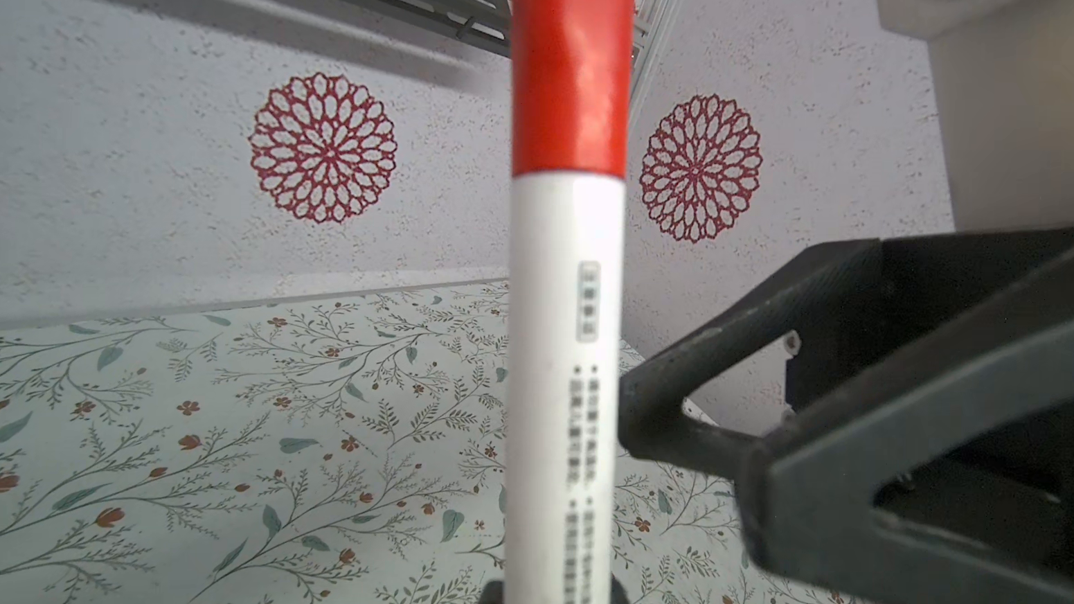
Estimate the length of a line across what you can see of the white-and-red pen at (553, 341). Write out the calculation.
Physical size ≈ 1.5 cm
Edge pixels: (510, 340), (618, 343)
Size in pixels = sqrt((618 - 510)^2 + (343 - 340)^2) = 108 px
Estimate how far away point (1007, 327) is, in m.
0.063
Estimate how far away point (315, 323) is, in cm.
57.1
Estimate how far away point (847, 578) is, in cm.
6.4
